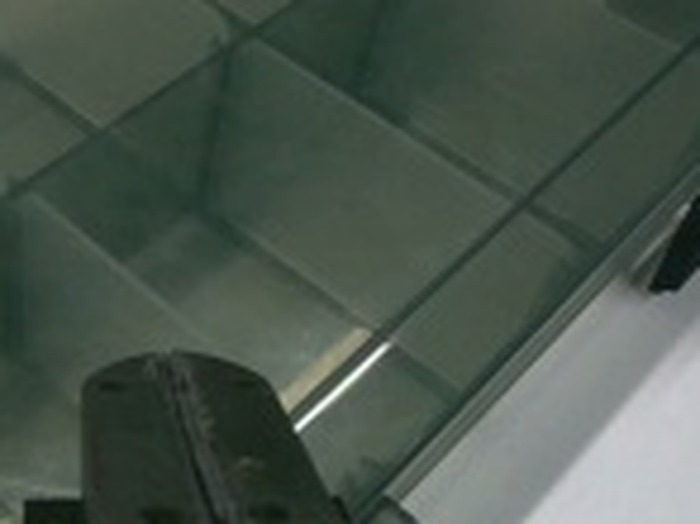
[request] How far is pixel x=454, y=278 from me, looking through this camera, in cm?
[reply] approximately 14.5 centimetres
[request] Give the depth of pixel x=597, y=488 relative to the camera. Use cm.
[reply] approximately 18.3 centimetres
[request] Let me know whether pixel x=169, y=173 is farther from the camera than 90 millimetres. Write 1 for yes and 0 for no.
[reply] 1
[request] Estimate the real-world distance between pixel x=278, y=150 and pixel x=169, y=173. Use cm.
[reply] approximately 1.9 centimetres
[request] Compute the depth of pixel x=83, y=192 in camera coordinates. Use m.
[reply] approximately 0.157 metres
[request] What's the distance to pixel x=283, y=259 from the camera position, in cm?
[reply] approximately 19.4 centimetres
